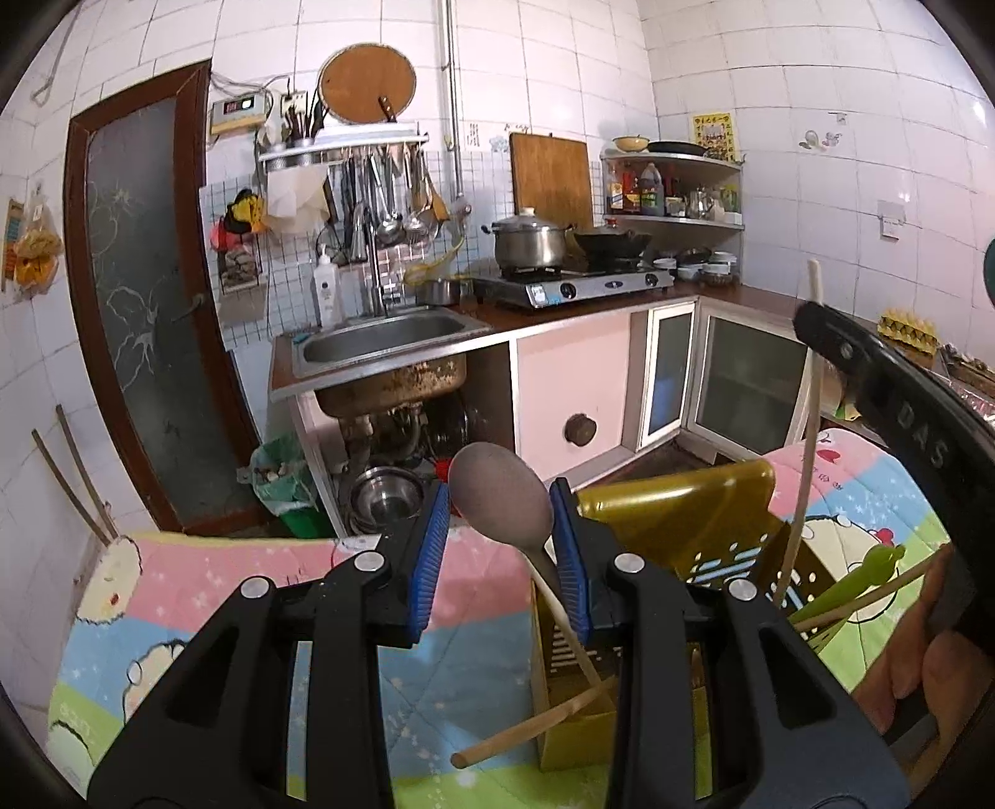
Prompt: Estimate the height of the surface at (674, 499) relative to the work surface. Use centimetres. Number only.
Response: 15.0

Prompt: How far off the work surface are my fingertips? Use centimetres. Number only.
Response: 17.5

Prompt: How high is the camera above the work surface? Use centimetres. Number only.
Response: 26.6

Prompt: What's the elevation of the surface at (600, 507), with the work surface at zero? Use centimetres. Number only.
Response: 15.1

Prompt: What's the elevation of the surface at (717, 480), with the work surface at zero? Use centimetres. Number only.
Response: 15.3

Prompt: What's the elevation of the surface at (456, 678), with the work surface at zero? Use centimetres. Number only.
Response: 0.0

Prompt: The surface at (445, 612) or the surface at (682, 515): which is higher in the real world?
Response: surface at (682, 515)

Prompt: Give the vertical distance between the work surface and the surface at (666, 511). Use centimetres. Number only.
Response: 14.6

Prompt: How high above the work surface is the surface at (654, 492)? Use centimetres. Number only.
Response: 15.2

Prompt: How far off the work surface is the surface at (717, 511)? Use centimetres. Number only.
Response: 14.0

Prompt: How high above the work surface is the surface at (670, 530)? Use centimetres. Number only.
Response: 13.4

